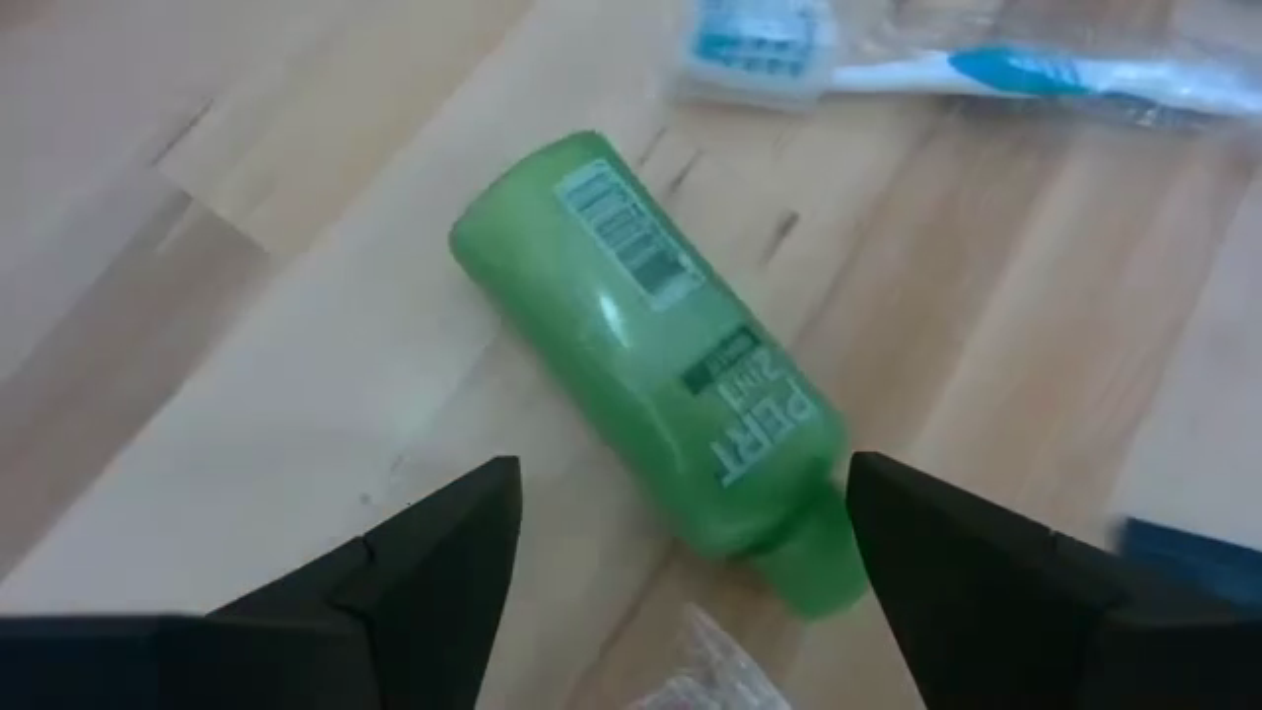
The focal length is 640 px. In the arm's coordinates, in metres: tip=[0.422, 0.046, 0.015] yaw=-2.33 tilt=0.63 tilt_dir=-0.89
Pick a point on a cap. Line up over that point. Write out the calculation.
Cap: at (813, 563)
Going straight down, the gripper lands at: (693, 473)
Error right in the image ≈ 0.024 m
Error up in the image ≈ -0.015 m
Image right, in the arm's axes = (cos(yaw), sin(yaw)) = (cos(-2.33), sin(-2.33)) = (-0.688, -0.725)
Image up, in the arm's axes = (-sin(yaw), cos(yaw)) = (0.725, -0.688)
Move = error right × image right + error up × image up = 0.024 × (-0.688, -0.725) + (-0.015) × (0.725, -0.688) = (-0.027, -0.007) m
New position = tip + move = (0.422, 0.046) + (-0.027, -0.007) = (0.395, 0.039) m
Distance to move = √((-0.027)² + (-0.007)²) = 0.028 m
Lined up before moving (within 0.02 m)? 0.028 ≥ 0.02, so no
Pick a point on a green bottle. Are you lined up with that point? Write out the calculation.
Green bottle: at (685, 383)
Going straight down, the gripper lands at: (693, 473)
Error right in the image ≈ -0.002 m
Error up in the image ≈ 0.015 m
Image right, in the arm's axes = (cos(yaw), sin(yaw)) = (cos(-2.33), sin(-2.33)) = (-0.688, -0.725)
Image up, in the arm's axes = (-sin(yaw), cos(yaw)) = (0.725, -0.688)
Move = error right × image right + error up × image up = -0.002 × (-0.688, -0.725) + 0.015 × (0.725, -0.688) = (0.012, -0.009) m
New position = tip + move = (0.422, 0.046) + (0.012, -0.009) = (0.434, 0.037) m
Distance to move = √(0.012² + (-0.009)²) = 0.015 m
Lined up (within 0.02 m)? 0.015 < 0.02, so yes
